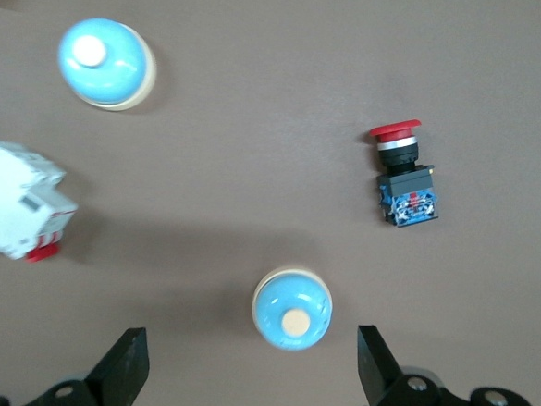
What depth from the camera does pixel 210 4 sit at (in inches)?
10.97

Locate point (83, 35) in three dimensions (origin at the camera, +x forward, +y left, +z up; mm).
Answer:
(243, 127, 114)

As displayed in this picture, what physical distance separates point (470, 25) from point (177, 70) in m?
0.239

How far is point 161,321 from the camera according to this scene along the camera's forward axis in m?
0.298

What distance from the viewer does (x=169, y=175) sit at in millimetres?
289

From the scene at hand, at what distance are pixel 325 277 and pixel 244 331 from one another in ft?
0.270

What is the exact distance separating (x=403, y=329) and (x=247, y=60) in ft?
0.853

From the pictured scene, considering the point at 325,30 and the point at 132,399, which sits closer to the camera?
the point at 132,399

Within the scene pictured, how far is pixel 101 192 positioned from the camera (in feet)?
0.944

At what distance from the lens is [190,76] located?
0.283 metres

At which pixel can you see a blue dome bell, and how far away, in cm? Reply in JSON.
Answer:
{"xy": [292, 309], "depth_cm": 26.5}

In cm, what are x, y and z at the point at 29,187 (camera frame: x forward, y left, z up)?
(25.3, 17.1, 1.1)

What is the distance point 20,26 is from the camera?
0.276 meters

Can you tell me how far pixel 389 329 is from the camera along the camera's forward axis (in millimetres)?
305

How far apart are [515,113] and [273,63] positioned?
206 millimetres

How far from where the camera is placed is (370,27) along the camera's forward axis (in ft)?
0.930
